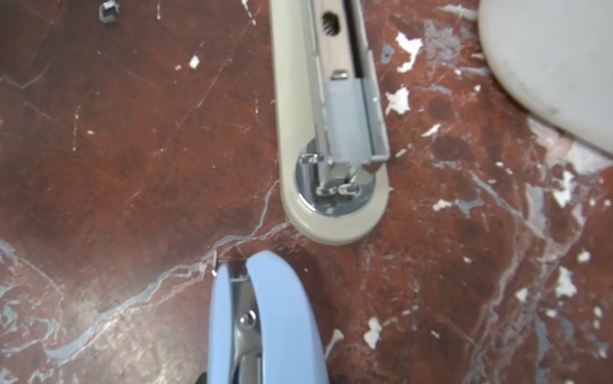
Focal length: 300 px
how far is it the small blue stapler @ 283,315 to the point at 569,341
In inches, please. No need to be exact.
~4 inches
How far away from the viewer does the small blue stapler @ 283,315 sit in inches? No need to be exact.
3 inches from the camera.
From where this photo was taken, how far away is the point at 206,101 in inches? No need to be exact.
Close to 5 inches.
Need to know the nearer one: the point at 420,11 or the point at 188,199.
The point at 188,199 is nearer.
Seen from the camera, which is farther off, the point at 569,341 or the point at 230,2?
My answer is the point at 230,2.
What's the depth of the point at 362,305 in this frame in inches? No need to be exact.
Roughly 4 inches from the viewpoint.
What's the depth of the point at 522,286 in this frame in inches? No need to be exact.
Somewhere near 4 inches.
